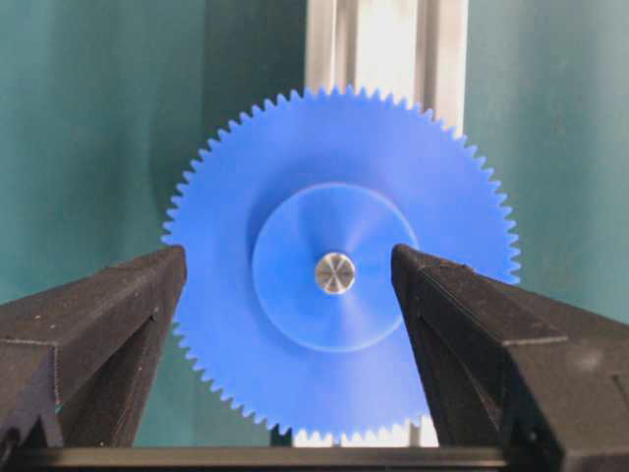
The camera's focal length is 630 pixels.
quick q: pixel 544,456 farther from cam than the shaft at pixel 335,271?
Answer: No
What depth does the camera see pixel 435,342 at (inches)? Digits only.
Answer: 5.5
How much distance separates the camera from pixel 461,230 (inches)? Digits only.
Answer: 8.4
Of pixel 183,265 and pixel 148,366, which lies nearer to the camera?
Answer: pixel 148,366
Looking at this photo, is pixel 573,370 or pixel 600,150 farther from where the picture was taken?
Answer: pixel 600,150
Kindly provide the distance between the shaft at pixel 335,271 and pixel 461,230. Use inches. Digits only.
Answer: 2.0
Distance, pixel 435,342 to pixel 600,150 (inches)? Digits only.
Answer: 6.4
